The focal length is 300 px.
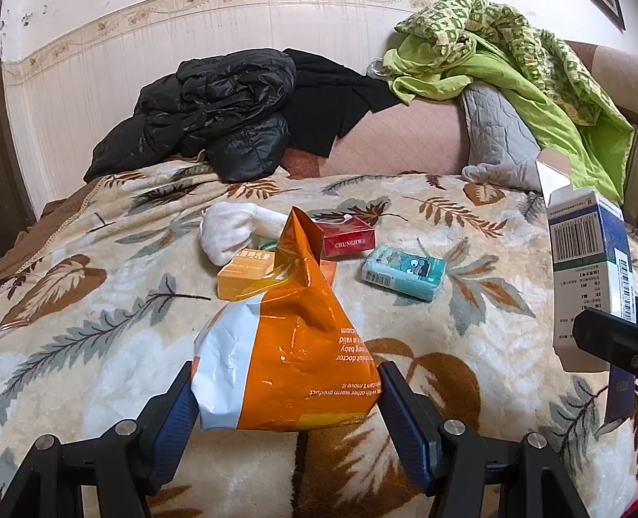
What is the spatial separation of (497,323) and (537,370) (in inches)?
2.45

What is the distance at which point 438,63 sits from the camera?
24.62 inches

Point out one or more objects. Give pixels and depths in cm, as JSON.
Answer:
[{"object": "leaf-patterned bed cover", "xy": [70, 304], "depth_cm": 24.4}, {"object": "white sock", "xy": [233, 235], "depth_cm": 27.1}, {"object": "teal tissue pack", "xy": [406, 272], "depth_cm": 28.0}, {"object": "black jacket", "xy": [213, 117], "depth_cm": 54.4}]

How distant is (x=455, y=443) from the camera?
64mm

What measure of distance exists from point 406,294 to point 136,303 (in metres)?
0.257

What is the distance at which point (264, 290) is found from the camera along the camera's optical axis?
9.5 cm

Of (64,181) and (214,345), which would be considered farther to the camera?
(64,181)

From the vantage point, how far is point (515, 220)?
0.425 meters

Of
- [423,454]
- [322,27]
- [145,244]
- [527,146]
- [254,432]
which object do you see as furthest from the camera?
[322,27]

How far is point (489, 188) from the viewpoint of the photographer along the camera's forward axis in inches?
23.06

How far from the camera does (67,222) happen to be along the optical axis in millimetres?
429

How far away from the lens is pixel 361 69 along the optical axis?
824 millimetres

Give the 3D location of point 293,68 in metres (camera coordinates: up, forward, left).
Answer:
(0.452, 0.616, 0.048)

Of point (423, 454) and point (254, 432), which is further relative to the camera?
point (254, 432)

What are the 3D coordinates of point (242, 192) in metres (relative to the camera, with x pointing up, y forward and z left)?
(0.116, 0.503, 0.130)

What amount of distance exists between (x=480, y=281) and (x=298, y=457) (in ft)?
0.842

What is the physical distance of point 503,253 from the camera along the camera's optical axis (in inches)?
13.61

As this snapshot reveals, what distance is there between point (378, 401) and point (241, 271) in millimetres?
191
